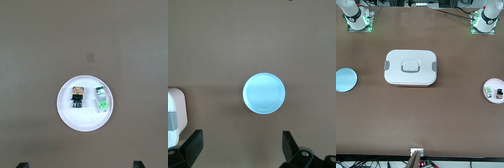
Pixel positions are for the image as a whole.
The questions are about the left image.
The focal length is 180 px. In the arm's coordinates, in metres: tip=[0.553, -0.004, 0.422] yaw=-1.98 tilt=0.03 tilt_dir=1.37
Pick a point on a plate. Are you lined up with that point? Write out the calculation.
Plate: pixel (83, 125)
Going straight down, the gripper lands at: (93, 106)
Gap right in the image ≈ -0.038 m
Gap up in the image ≈ -0.066 m
Image right, in the arm's axes = (cos(yaw), sin(yaw)) = (cos(-1.98), sin(-1.98)) = (-0.398, -0.917)
Image up, in the arm's axes = (-sin(yaw), cos(yaw)) = (0.917, -0.398)
Move = gap right × image right + gap up × image up = -0.038 × (-0.398, -0.917) + (-0.066) × (0.917, -0.398) = (-0.045, 0.061) m
Goal = tip + move = (0.553, -0.004) + (-0.045, 0.061) = (0.508, 0.057) m
Length of the move = √((-0.045)² + 0.061²) = 0.076 m
Lined up (within 0.02 m)? 0.076 ≥ 0.02, so no
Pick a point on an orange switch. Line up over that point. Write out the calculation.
Orange switch: pixel (77, 98)
Going straight down, the gripper lands at: (93, 106)
Gap right in the image ≈ -0.051 m
Gap up in the image ≈ 0.030 m
Image right, in the arm's axes = (cos(yaw), sin(yaw)) = (cos(-1.98), sin(-1.98)) = (-0.398, -0.917)
Image up, in the arm's axes = (-sin(yaw), cos(yaw)) = (0.917, -0.398)
Move = gap right × image right + gap up × image up = -0.051 × (-0.398, -0.917) + 0.030 × (0.917, -0.398) = (0.048, 0.035) m
Goal = tip + move = (0.553, -0.004) + (0.048, 0.035) = (0.601, 0.031) m
Length of the move = √(0.048² + 0.035²) = 0.059 m
Lined up already (within 0.02 m)? 0.059 ≥ 0.02, so no
